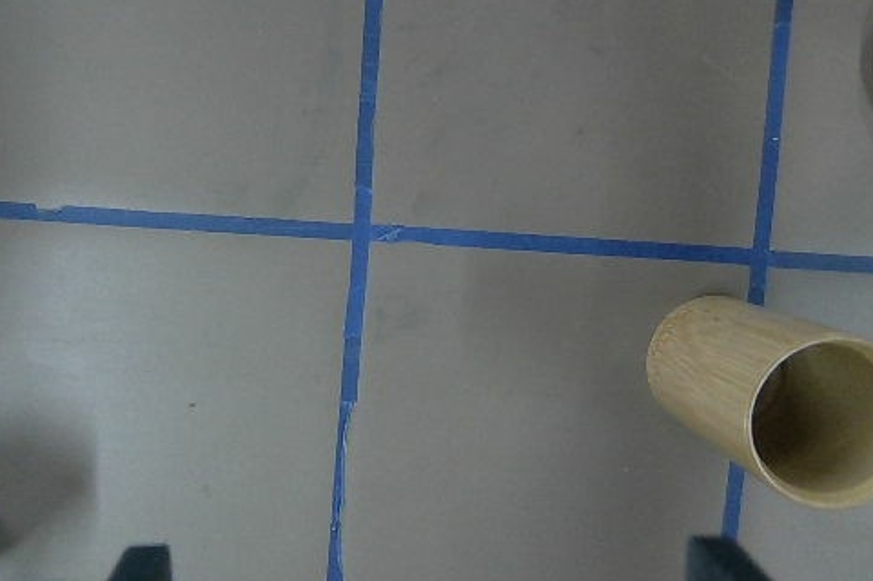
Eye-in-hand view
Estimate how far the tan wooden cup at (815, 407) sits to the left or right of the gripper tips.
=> Right by 9.1 inches.
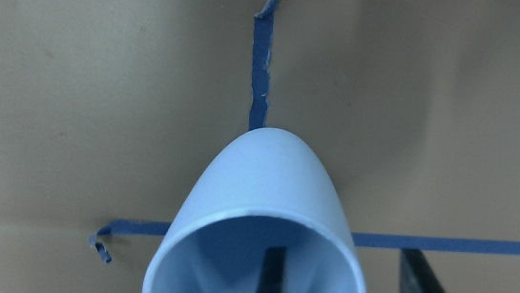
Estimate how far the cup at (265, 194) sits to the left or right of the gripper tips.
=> Left by 1.1 inches.
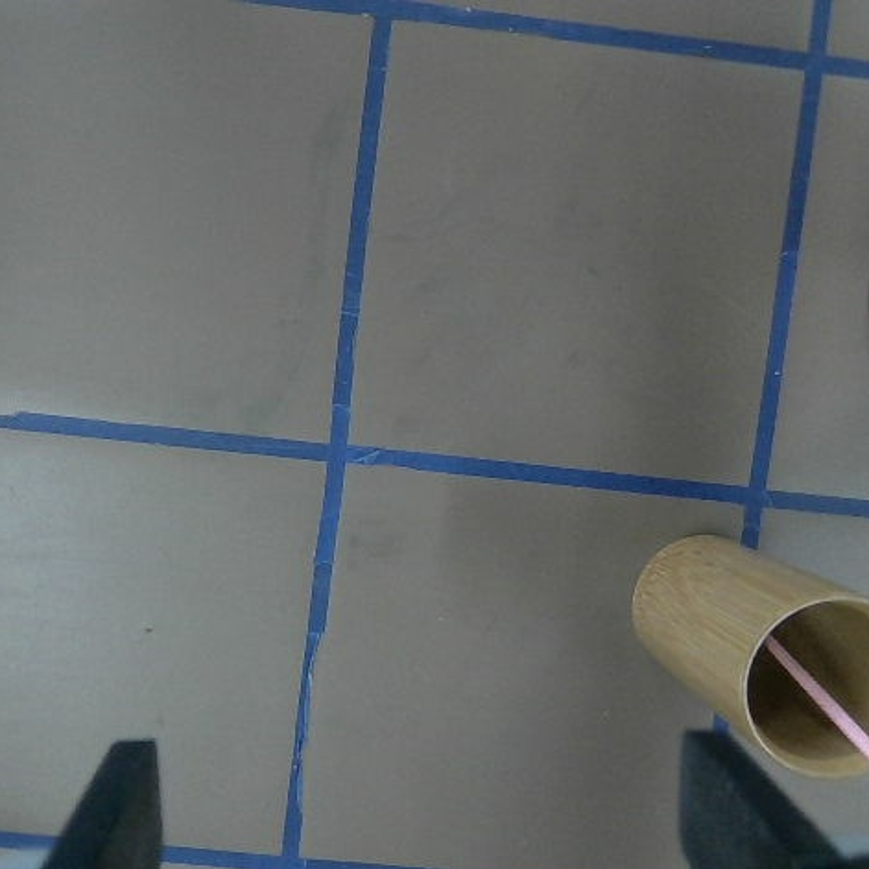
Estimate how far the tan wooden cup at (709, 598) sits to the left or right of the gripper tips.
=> Right by 6.2 inches.
